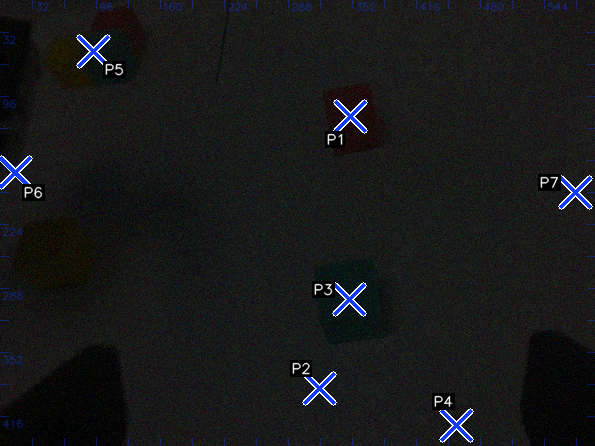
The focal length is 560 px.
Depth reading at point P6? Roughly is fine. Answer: Point P6 sits about 53 cm away.
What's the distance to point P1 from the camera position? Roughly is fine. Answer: Around 45 cm.
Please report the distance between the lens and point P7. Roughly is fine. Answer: About 41 cm.
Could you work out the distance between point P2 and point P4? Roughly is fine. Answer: Somewhere around 8 cm.
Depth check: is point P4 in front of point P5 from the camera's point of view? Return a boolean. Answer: True
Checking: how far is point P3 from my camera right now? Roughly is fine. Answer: It's 35 cm away.
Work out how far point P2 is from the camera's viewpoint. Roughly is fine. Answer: It's about 35 cm away.
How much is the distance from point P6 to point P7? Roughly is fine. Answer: approx 48 cm
